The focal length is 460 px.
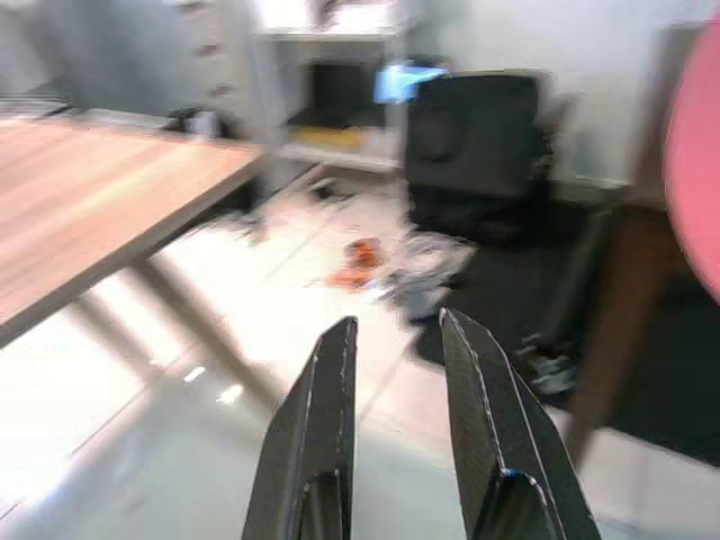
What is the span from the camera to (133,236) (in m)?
0.44

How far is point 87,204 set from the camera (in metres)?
0.53

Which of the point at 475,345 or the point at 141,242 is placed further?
the point at 141,242

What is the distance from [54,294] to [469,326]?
0.41m

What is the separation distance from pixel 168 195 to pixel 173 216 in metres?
0.05

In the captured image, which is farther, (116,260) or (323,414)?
(116,260)

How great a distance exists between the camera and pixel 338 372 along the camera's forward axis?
0.08m

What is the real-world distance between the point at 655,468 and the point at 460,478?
99.1 cm

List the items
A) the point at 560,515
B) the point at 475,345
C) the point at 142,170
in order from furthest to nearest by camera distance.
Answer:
the point at 142,170
the point at 475,345
the point at 560,515

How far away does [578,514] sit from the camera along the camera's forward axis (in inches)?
2.40

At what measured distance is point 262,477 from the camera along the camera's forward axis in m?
0.07

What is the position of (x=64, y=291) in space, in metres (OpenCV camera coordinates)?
(-0.260, 0.021, 0.399)

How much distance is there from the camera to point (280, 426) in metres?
0.08

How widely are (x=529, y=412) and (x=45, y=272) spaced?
463 mm

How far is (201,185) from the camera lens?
20.14 inches

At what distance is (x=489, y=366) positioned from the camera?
81mm

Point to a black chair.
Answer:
(473, 147)

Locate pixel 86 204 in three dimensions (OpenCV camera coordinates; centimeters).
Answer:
(-31.9, -7.4, 52.8)
